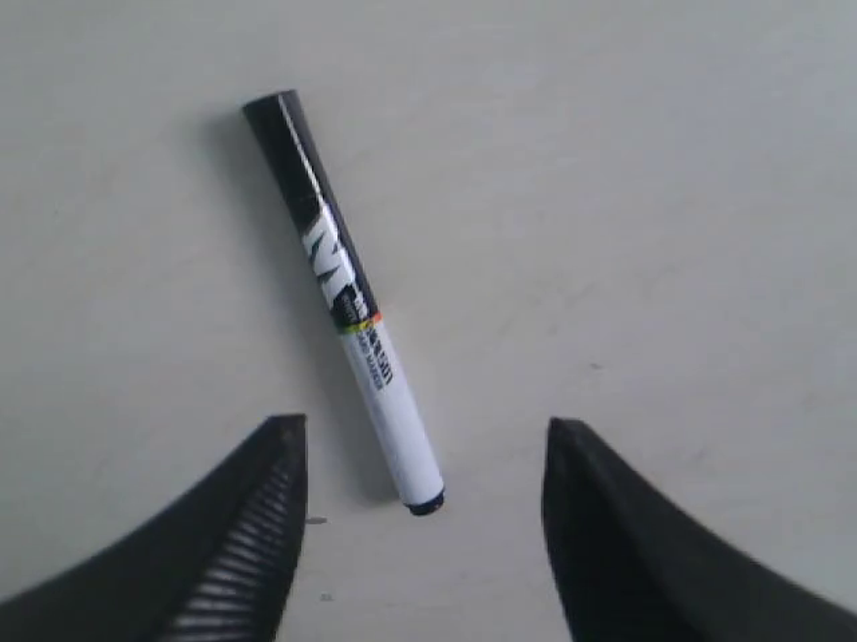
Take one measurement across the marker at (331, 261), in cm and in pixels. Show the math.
Physical size ≈ 13.9 cm
Edge pixels: (268, 97), (428, 514)
Apparent size = √((428 − 268)² + (514 − 97)²) = 447 px
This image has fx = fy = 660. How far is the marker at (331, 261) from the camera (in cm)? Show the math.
Depth = focal length × physical size ÷ apparent size = 660 × 13.9 ÷ 447 = 20.5 cm
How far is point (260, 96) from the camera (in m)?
0.197
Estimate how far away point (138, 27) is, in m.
0.191
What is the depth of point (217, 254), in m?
0.207
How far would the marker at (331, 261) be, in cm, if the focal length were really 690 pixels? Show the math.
Depth = focal length × physical size ÷ apparent size = 690 × 13.9 ÷ 447 = 21.5 cm
